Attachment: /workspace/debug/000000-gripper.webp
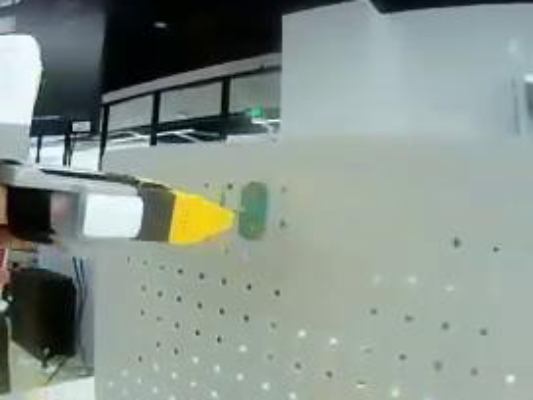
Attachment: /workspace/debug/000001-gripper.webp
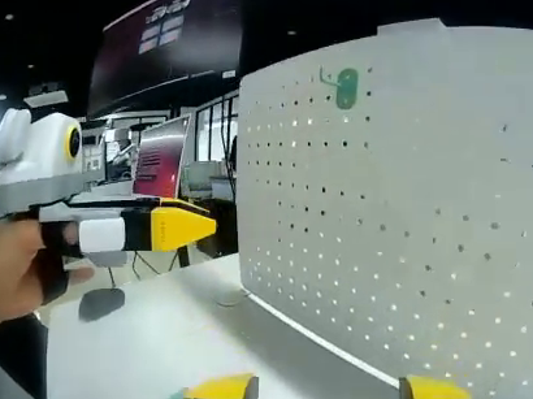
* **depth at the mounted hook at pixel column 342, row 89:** 26.2 cm
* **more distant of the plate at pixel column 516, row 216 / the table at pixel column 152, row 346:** the table
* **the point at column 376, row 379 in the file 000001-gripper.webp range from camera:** 24.5 cm
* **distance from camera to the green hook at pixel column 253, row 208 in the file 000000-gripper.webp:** 32.3 cm
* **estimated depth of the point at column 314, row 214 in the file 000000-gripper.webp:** 29.3 cm
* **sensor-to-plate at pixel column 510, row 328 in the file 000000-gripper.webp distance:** 21.1 cm
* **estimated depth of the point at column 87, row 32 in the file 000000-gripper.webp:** 58.0 cm
